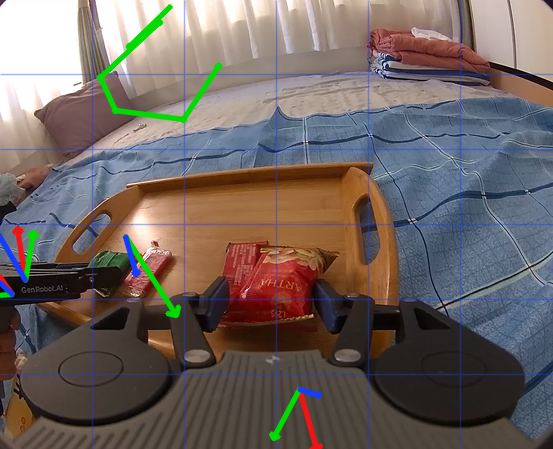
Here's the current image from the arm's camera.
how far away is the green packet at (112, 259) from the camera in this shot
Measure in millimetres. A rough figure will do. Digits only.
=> 228
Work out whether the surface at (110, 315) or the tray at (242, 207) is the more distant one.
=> tray at (242, 207)
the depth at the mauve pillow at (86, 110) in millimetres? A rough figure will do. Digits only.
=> 1090
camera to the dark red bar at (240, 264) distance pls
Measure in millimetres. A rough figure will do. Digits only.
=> 200
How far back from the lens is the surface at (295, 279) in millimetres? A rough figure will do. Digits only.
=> 134
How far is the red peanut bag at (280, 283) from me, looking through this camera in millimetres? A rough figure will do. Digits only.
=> 132
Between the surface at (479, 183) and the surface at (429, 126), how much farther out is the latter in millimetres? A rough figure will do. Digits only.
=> 189
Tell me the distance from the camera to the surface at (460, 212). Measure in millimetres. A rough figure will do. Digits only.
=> 205
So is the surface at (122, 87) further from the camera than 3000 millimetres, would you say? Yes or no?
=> no
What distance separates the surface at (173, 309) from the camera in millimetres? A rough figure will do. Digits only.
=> 82
